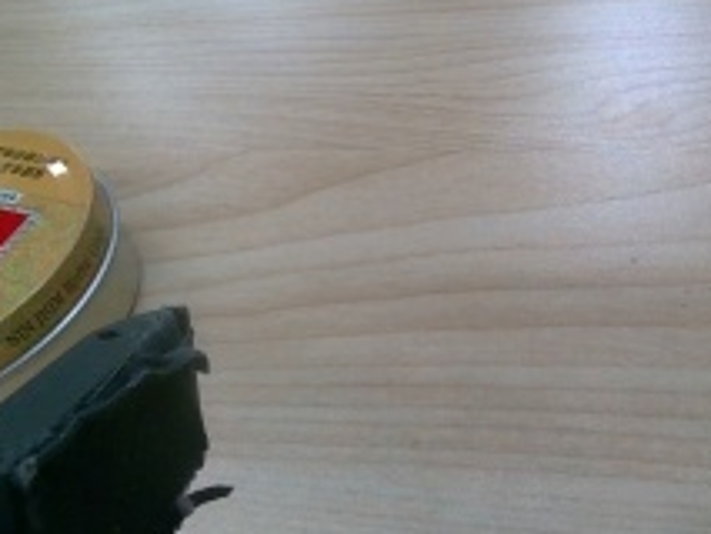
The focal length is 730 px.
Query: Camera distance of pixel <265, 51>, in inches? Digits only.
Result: 8.9
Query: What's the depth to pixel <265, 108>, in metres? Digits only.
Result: 0.205
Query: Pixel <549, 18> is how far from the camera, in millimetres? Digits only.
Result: 210
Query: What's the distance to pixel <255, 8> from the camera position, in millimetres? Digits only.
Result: 245
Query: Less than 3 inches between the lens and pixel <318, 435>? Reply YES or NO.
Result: NO.
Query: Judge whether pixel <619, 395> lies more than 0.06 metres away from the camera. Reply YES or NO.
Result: YES.
